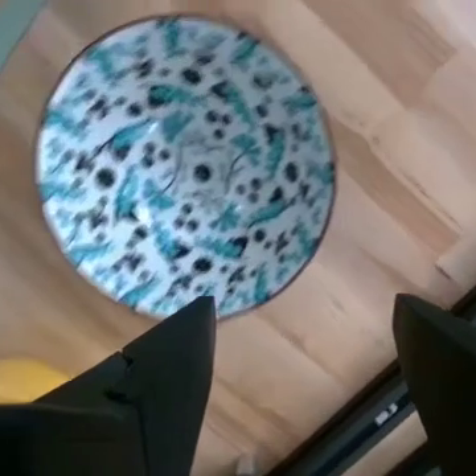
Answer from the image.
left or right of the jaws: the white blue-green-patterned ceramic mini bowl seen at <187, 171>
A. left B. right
A
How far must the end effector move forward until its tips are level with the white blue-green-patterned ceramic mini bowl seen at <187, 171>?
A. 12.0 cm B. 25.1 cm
A
